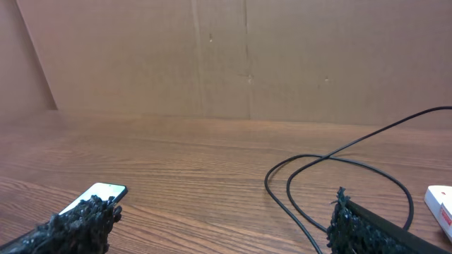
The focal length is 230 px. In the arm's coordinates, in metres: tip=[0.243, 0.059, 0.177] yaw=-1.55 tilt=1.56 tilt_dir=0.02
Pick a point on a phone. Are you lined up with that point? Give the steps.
Phone: pixel (104, 190)
Where the gripper would land, going straight down: below the picture
Error right in the picture ≈ -0.233 m
Error up in the picture ≈ 0.250 m
Picture right, in the arm's axes = (cos(yaw), sin(yaw)) = (cos(-1.55), sin(-1.55)) = (0.021, -1.000)
Picture up, in the arm's axes = (-sin(yaw), cos(yaw)) = (1.000, 0.021)
Move = error right × picture right + error up × picture up = -0.233 × (0.021, -1.000) + 0.250 × (1.000, 0.021) = (0.245, 0.238) m
Target = tip + move = (0.243, 0.059) + (0.245, 0.238) = (0.488, 0.297) m
Length of the move = √(0.245² + 0.238²) = 0.342 m
Lined up (within 0.02 m)? 0.342 ≥ 0.02, so no
